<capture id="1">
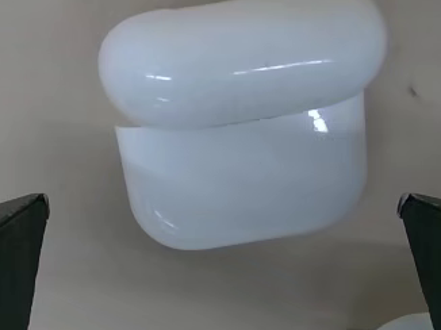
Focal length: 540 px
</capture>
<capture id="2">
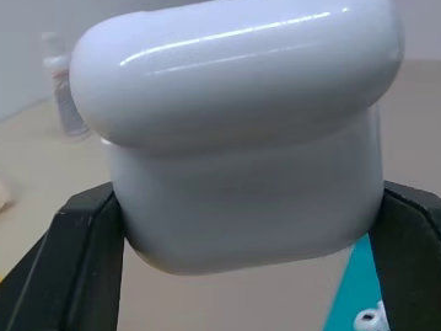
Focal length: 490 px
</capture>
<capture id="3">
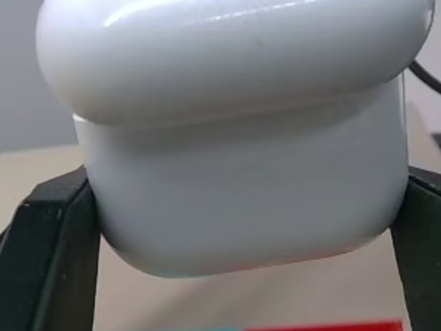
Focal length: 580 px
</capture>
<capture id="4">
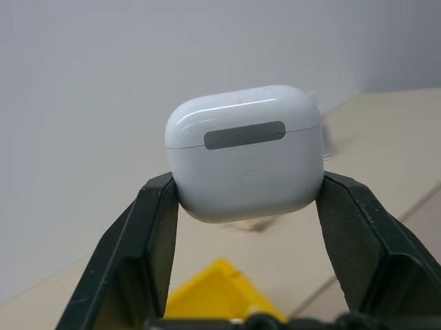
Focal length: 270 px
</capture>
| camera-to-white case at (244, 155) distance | 8.3 centimetres |
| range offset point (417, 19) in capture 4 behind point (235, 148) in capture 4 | 73.9 centimetres |
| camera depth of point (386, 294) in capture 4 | 6.3 centimetres |
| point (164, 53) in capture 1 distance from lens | 8.4 centimetres |
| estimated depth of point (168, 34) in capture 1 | 8.5 centimetres |
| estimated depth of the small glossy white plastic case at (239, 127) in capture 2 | 7.3 centimetres |
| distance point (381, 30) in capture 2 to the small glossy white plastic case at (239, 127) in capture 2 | 2.4 centimetres |
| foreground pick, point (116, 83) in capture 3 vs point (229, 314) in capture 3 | point (116, 83) in capture 3 |
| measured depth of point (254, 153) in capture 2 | 7.9 centimetres |
